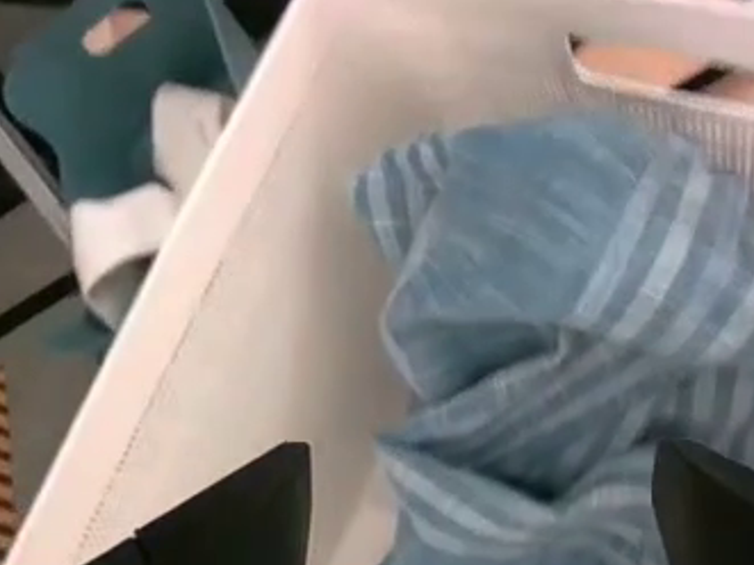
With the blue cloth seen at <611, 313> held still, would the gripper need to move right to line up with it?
yes

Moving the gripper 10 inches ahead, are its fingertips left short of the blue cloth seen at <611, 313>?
no

